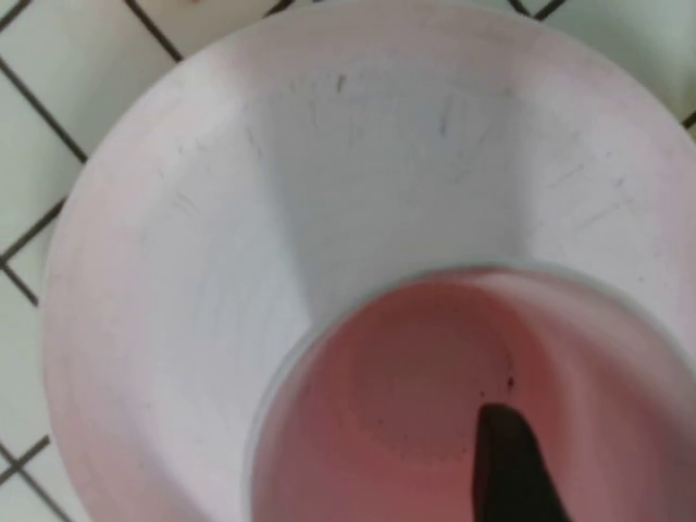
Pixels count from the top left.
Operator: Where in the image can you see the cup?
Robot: (392, 413)
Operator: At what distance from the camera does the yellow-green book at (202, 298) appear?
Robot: no yellow-green book visible
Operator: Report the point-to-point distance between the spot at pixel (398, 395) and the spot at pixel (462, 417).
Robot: approximately 2.4cm
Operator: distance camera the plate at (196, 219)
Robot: approximately 22.9cm
